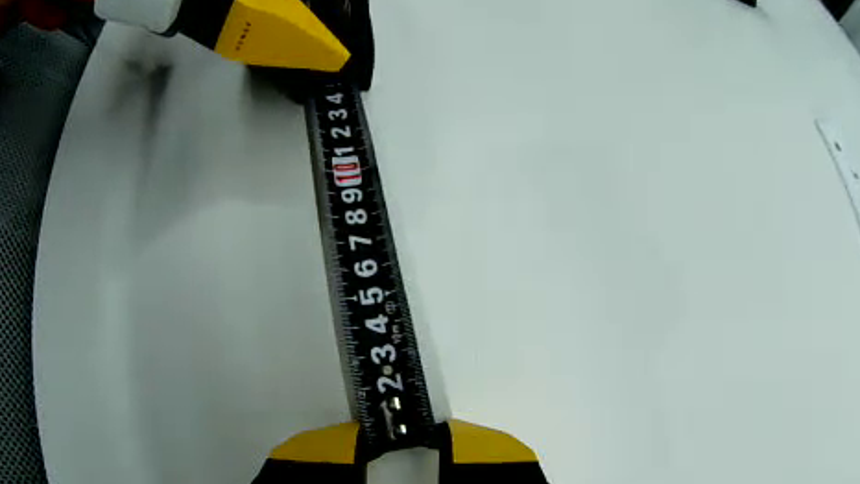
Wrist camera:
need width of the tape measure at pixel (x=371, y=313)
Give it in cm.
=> 2.2
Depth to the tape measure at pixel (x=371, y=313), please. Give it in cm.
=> 11.7
